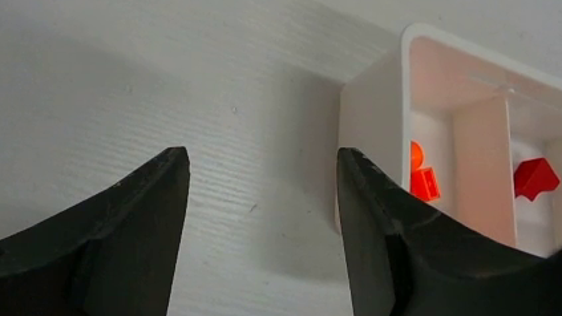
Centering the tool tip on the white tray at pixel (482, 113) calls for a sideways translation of 112 millimetres right.
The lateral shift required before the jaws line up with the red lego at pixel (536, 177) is 151 millimetres right.
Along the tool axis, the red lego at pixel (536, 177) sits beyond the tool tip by 75 millimetres.
